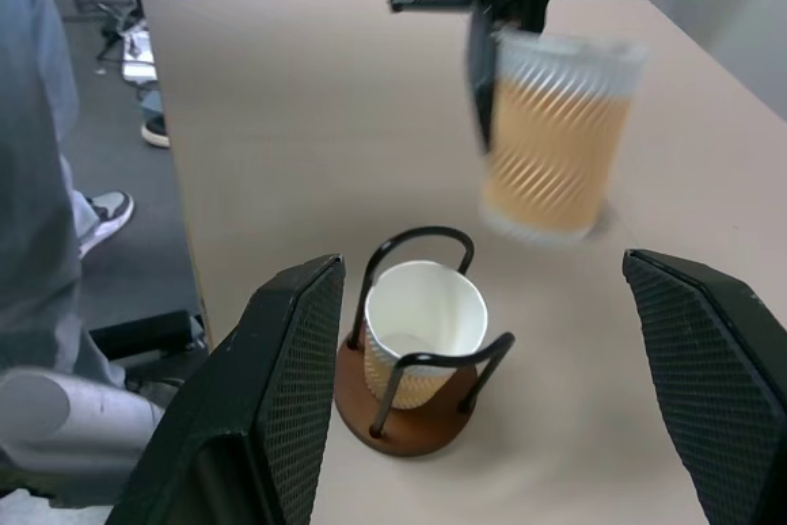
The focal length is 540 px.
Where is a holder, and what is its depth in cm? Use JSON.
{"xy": [409, 410], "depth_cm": 34.4}
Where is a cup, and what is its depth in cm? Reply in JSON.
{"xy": [555, 139], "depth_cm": 23.9}
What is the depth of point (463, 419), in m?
0.348
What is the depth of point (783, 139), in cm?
71.8
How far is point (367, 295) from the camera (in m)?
0.318
